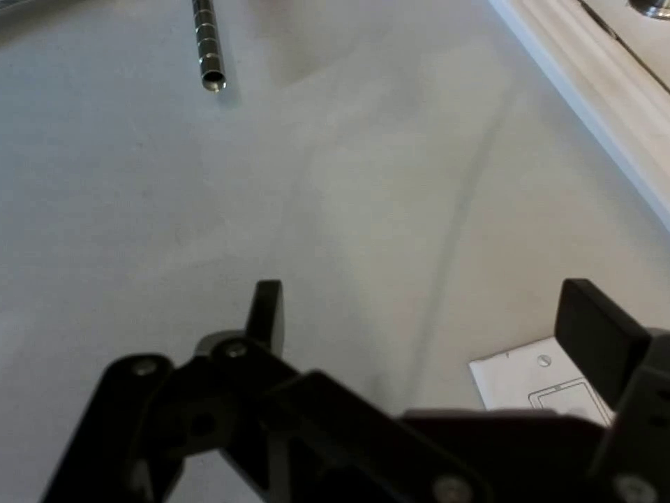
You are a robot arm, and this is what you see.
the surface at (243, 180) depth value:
42 cm.
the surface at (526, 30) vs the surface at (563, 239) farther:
The surface at (526, 30).
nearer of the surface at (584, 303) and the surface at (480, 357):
The surface at (584, 303).
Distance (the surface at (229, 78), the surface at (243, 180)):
13 cm.
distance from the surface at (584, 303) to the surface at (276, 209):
28 cm.
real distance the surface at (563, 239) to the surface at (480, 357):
10 cm.
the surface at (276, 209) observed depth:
40 cm.
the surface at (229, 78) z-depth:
49 cm.
